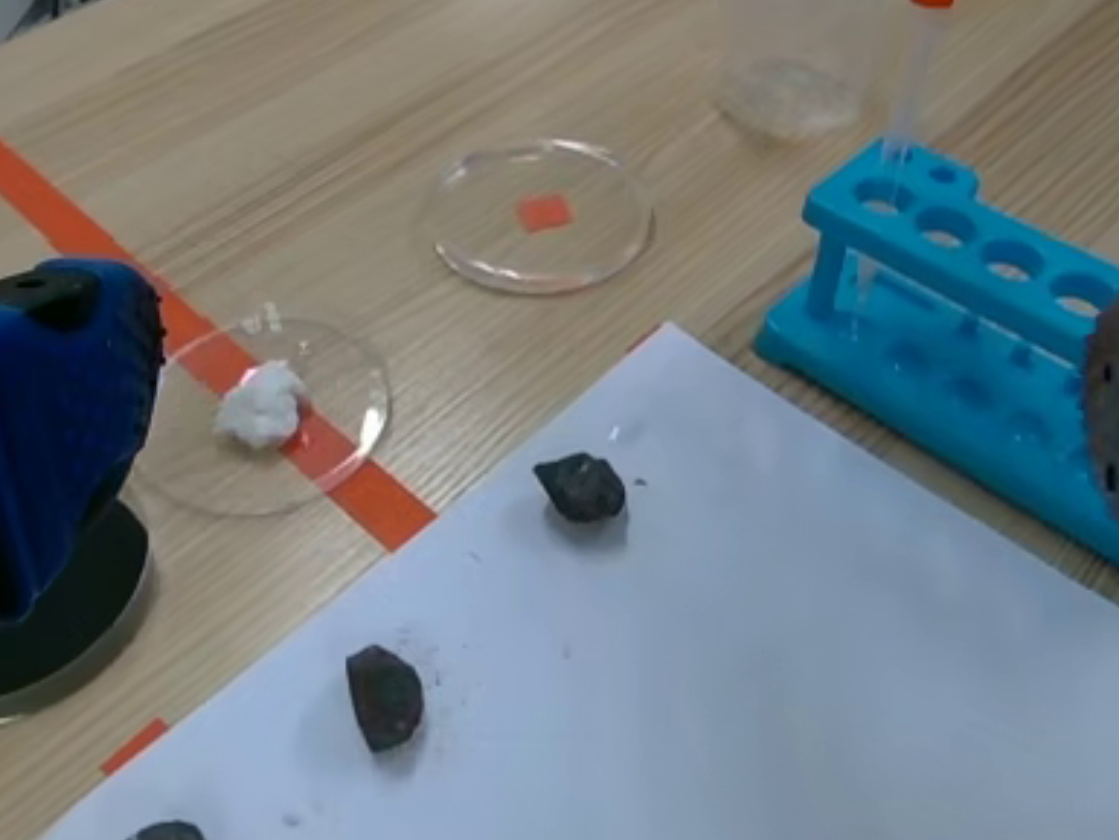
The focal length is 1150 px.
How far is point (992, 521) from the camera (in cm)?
35.2
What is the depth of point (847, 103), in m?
0.49
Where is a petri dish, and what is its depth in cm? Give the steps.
Position in the image: (536, 216)
Opposite edges: (425, 216), (652, 216)
Size in pixels = 652 - 425 = 227 px
True size ~ 9.3 cm
Depth = focal length * true size / size in pixels = 1150 * 9.3 / 227 = 47.1 cm
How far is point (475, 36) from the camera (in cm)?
57.3
